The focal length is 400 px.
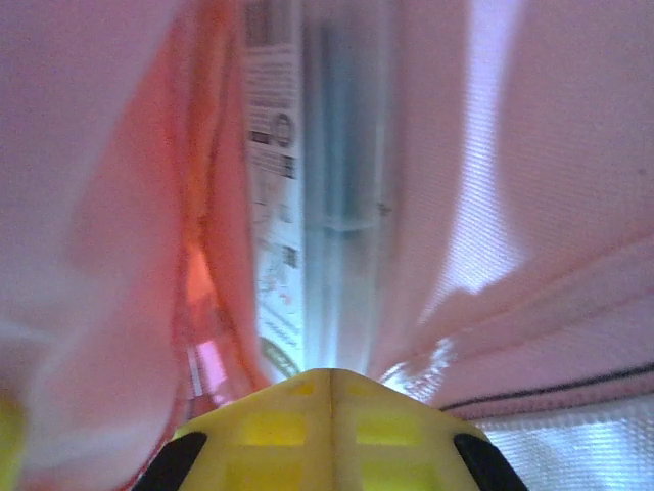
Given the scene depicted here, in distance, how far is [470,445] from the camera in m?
0.061

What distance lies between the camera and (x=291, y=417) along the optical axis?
72mm

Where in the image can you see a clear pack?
[307,205]

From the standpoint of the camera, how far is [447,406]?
128 mm

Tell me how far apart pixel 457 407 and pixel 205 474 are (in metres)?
0.094

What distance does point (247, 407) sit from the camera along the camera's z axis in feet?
0.238

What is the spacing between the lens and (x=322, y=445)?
61 mm

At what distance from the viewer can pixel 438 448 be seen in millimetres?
60

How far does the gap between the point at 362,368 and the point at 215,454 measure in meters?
0.104

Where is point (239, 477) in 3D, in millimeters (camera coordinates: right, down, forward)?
(-13, 35, 61)

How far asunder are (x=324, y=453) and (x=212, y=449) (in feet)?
0.055

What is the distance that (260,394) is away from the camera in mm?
78

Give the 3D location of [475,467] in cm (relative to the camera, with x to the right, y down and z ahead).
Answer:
(2.1, 3.1, 5.5)

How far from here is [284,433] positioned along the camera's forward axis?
0.073 metres
